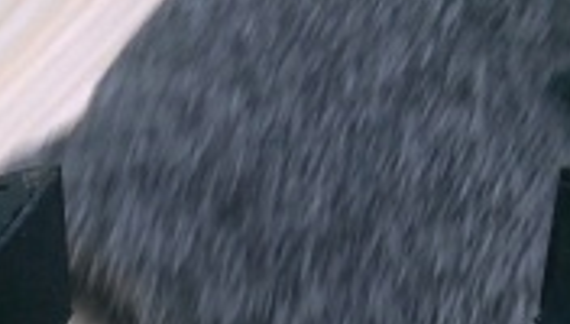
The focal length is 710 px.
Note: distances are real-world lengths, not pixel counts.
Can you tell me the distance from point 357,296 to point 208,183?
40 millimetres

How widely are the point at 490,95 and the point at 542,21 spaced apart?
0.098 feet

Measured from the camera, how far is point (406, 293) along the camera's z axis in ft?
0.476

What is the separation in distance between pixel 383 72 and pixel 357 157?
0.024 meters

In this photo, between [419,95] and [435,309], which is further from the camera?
[419,95]

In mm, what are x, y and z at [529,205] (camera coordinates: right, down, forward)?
(53, 10, 156)

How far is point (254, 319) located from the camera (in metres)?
0.143

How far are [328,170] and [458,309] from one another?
0.133 feet

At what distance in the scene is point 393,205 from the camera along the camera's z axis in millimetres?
155

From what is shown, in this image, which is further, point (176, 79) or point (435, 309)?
point (176, 79)

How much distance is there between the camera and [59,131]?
0.193 m

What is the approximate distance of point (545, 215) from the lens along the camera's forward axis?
0.508 feet

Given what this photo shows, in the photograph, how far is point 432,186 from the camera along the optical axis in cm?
15.8

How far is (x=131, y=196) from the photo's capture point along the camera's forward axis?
0.154 metres

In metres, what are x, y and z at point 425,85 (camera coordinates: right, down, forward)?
(0.033, -0.018, 0.171)

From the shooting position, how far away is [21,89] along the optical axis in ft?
0.661

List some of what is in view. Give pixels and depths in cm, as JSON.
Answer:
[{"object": "cloth", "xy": [338, 189], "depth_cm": 15.6}]

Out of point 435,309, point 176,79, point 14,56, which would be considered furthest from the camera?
point 14,56
